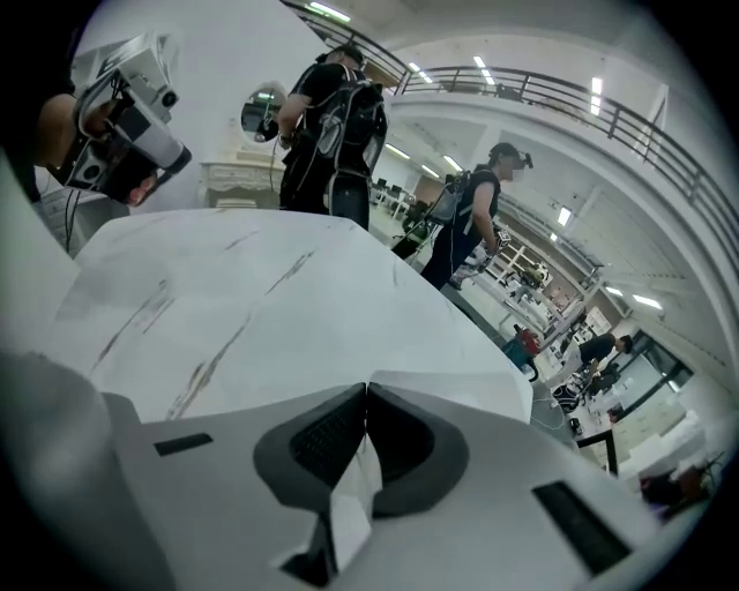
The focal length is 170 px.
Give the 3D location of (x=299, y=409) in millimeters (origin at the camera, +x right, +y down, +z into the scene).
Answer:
(-56, 90, 124)

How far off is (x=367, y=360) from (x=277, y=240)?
27.0 centimetres

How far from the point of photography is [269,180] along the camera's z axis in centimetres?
129.7

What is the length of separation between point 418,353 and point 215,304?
0.25 m

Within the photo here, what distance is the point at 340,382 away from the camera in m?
0.15

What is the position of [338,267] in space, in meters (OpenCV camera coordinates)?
(-0.053, -0.057, 0.309)

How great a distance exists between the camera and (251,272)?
21.3 cm

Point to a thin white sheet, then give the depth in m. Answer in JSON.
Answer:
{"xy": [450, 386], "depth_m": 0.199}

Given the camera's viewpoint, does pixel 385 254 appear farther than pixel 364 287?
Yes

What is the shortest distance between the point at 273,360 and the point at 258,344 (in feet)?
0.07

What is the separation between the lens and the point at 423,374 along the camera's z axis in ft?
0.65

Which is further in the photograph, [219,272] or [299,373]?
[219,272]

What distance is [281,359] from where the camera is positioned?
0.488 ft

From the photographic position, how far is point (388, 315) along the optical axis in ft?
0.85

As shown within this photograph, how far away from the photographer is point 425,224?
1066mm

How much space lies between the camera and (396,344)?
220 millimetres

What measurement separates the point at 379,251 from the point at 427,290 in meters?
0.16

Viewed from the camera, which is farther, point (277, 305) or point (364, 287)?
point (364, 287)
